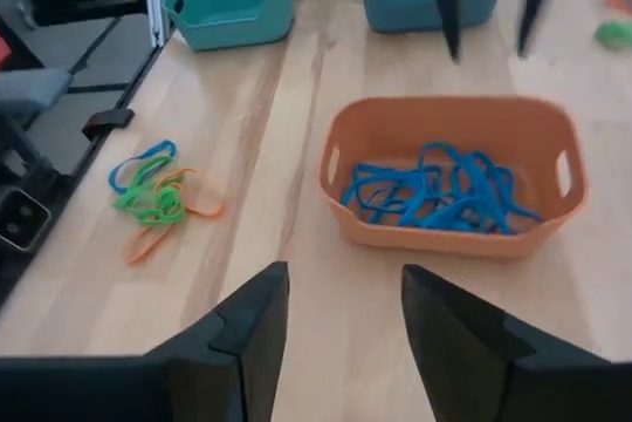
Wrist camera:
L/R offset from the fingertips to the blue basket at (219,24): Left 121 millimetres.
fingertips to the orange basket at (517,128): Right 133 millimetres, up 19 millimetres and forward 173 millimetres.
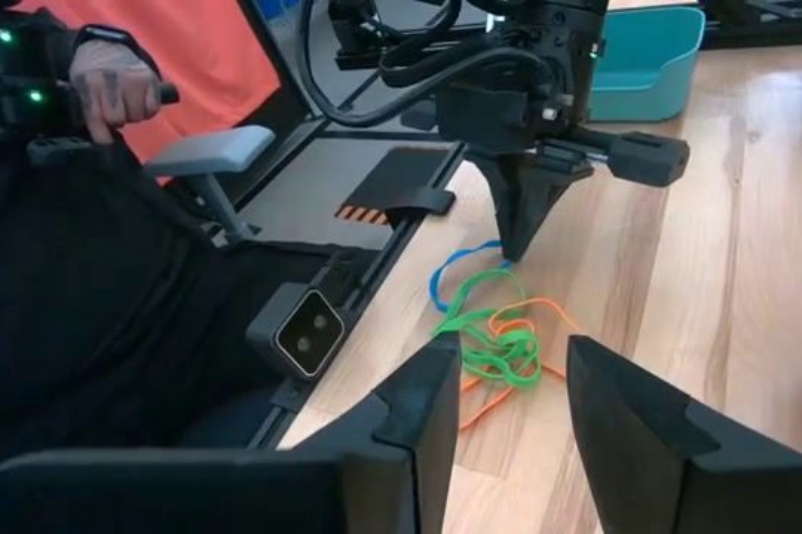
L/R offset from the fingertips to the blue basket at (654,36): Right 158 millimetres.
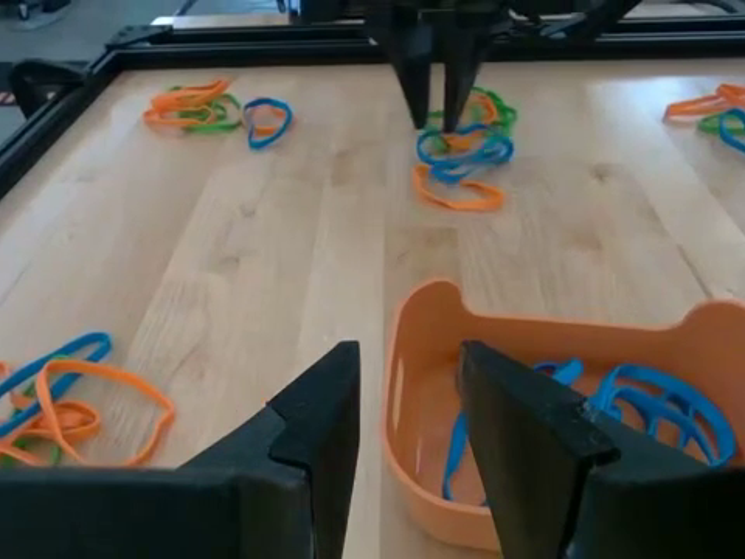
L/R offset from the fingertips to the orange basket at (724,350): Right 143 millimetres.
